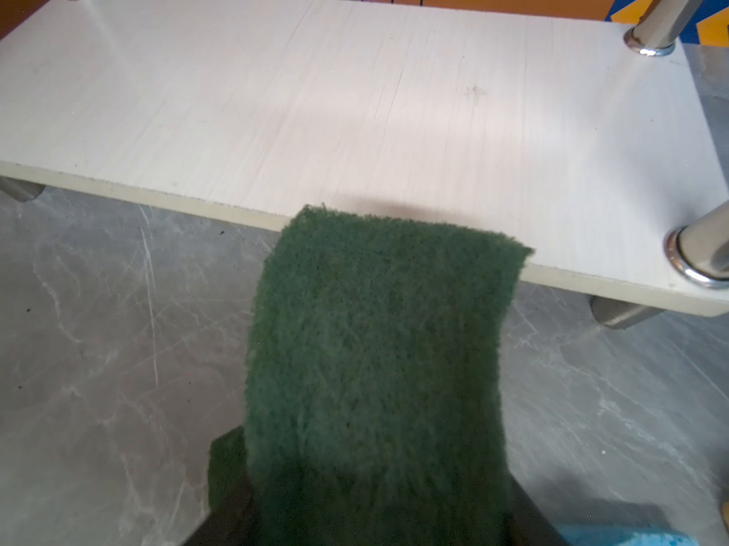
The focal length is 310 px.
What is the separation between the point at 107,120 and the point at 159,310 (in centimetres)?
11.9

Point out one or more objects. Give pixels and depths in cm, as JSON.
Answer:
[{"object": "dark-green-on-yellow sponge", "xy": [375, 331], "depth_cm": 7.7}]

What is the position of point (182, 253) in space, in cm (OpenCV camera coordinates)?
(-13.6, -1.4, 23.4)

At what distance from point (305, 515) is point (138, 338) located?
200mm

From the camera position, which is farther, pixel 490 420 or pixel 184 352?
pixel 184 352

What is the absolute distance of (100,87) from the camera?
21.7 centimetres

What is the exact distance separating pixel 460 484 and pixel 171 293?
0.22 m

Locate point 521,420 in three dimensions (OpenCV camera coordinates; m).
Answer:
(0.088, 0.078, 0.170)

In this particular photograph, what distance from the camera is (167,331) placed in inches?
8.26

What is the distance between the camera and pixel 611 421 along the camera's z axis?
0.17 meters

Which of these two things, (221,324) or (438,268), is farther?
(221,324)

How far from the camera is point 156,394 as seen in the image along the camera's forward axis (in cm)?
19.3

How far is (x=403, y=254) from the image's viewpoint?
0.277 feet

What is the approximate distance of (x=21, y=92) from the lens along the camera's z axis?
221mm

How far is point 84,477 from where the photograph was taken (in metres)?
0.18

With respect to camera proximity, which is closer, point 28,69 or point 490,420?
point 490,420

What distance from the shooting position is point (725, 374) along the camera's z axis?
0.17 metres
